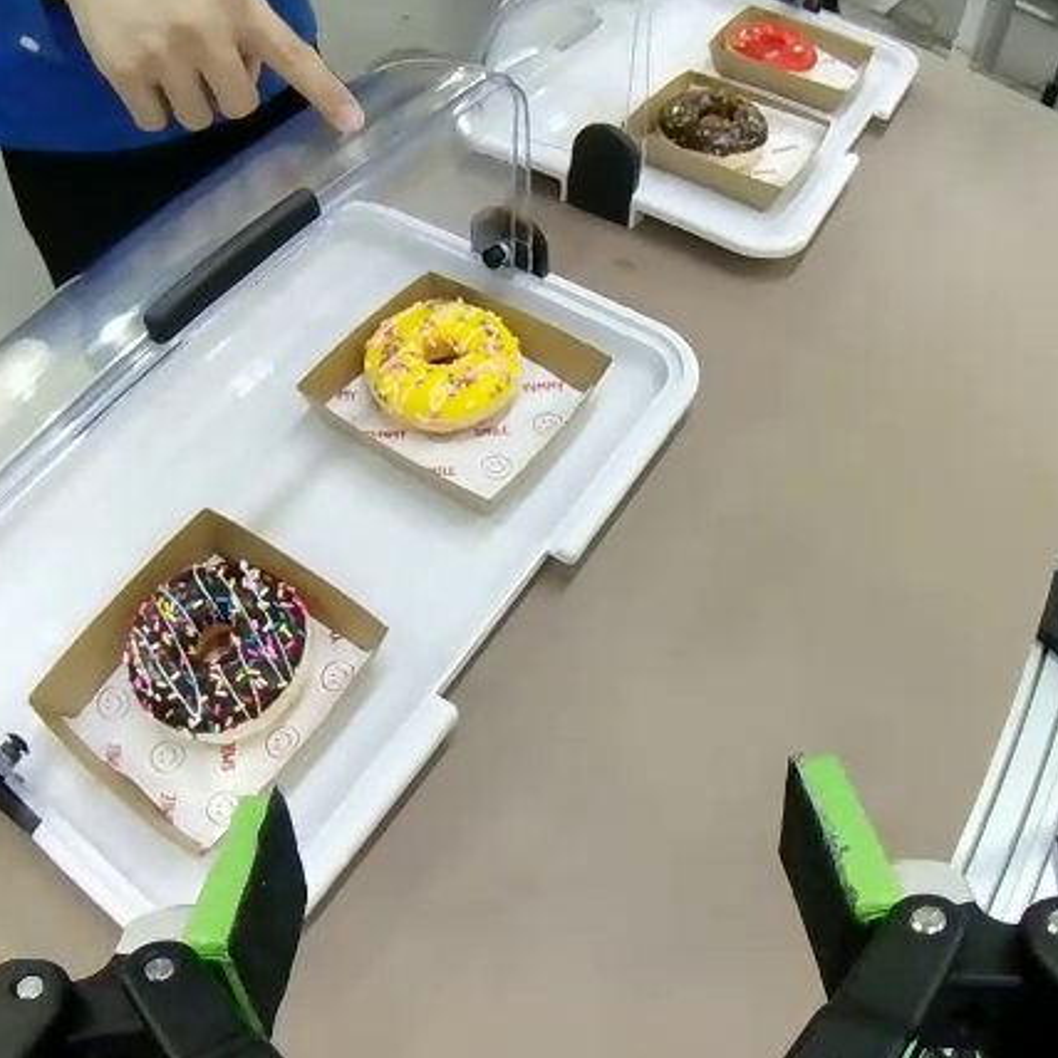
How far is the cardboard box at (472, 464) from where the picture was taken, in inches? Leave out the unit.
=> 20.4
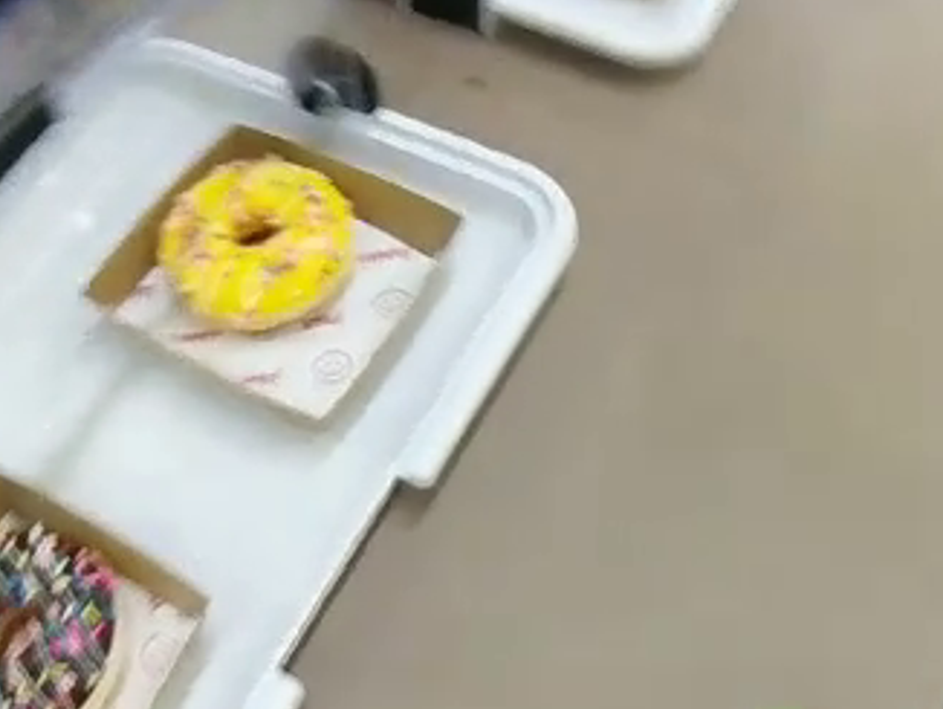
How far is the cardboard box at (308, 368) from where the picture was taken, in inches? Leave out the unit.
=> 19.4
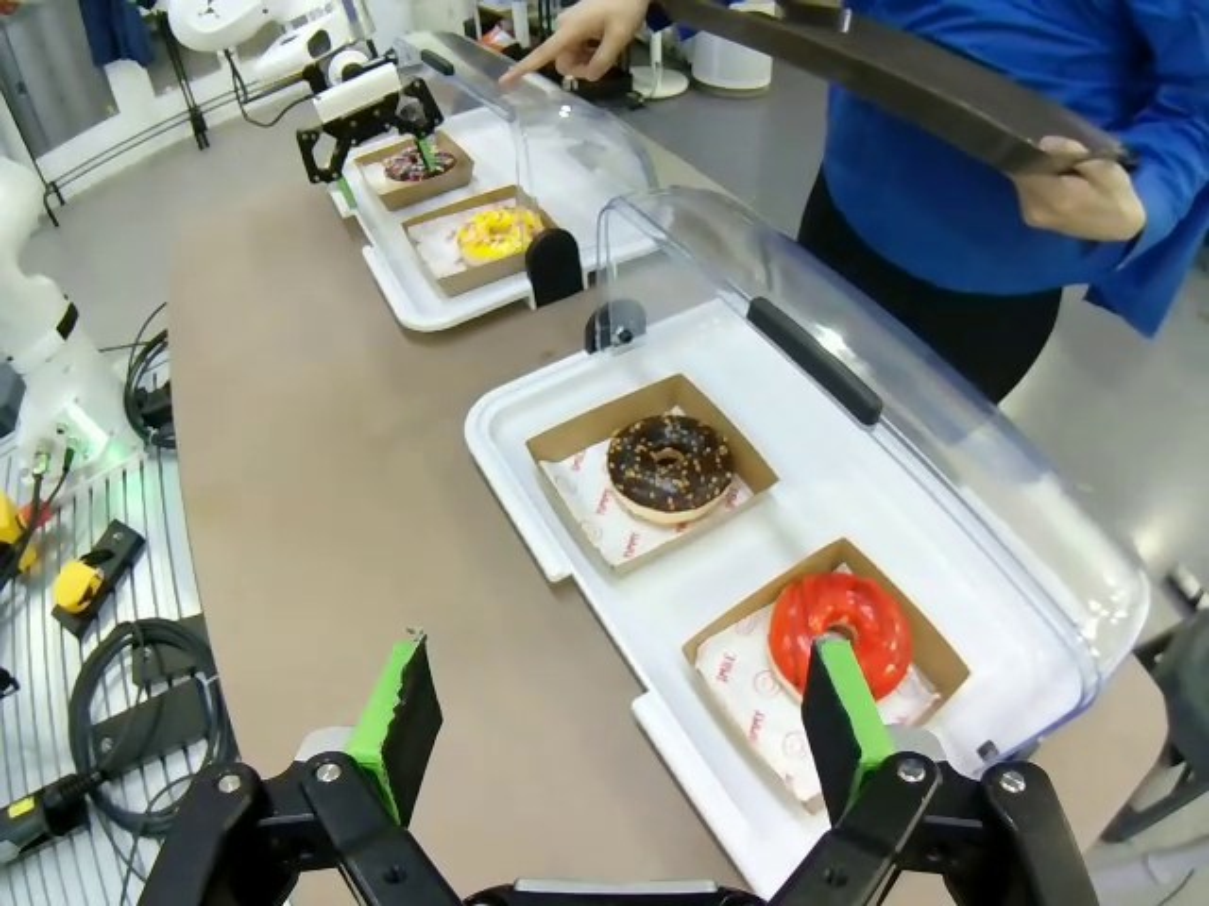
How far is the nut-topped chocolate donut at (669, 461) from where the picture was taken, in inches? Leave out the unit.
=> 19.5
